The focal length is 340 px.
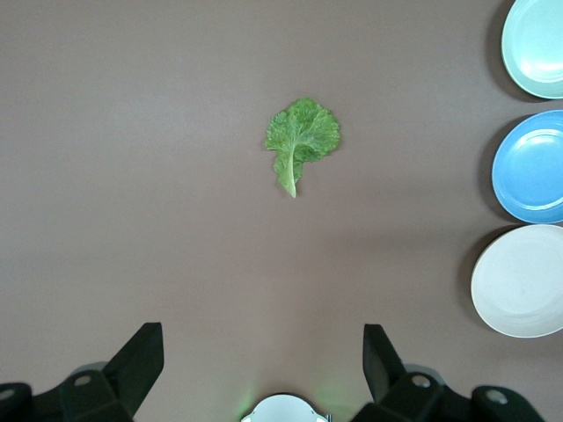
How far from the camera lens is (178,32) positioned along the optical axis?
59.2 cm

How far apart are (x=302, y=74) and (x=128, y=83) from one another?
1.028 feet

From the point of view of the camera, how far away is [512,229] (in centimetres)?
63.8

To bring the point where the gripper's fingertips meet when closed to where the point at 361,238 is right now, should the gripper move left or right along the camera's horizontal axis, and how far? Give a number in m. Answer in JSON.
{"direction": "right", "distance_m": 0.158}

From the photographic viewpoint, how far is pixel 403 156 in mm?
620

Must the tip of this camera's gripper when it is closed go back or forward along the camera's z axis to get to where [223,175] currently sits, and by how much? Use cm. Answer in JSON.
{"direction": "forward", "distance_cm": 47.7}

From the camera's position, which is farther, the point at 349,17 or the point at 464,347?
the point at 464,347

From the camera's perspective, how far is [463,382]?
70.8cm

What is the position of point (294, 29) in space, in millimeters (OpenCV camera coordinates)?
(17, -320, 584)

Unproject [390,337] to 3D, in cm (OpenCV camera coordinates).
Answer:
(21.6, 25.0, 69.3)

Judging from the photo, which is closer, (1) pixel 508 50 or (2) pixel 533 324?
(1) pixel 508 50

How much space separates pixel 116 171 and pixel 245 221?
264 millimetres

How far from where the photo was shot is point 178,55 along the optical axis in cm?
60.0

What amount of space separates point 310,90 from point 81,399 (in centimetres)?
58.6

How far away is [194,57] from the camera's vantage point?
60.0cm

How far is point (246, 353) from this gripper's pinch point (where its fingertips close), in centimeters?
60.0

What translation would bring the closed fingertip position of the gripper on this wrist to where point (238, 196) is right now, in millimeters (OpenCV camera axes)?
(-76, -97, 484)

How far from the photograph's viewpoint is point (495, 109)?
1.956 ft

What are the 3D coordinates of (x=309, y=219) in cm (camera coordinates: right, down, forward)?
(4.7, 0.9, 65.1)

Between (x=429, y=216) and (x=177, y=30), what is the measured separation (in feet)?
1.859

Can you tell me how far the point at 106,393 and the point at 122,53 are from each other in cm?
65.3

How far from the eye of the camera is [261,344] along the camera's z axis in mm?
708

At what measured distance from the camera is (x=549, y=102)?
58.9cm

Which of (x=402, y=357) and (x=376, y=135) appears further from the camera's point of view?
(x=402, y=357)

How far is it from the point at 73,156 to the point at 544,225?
88.3cm
